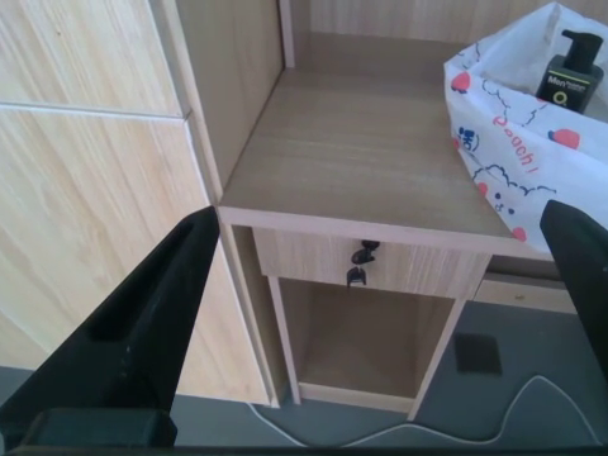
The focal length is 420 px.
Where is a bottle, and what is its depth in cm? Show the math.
Position in the image: (571, 80)
Opposite edges: (551, 60), (600, 80)
Size in the image = √((600 − 551)² + (80 − 60)²) = 53 px
Real size ≈ 5.8 cm
Depth = focal length × real size ÷ size in the image = 420 × 5.8 ÷ 53 = 46.0 cm
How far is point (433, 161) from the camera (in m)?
0.507
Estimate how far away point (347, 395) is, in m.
0.897
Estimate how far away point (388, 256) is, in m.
0.488
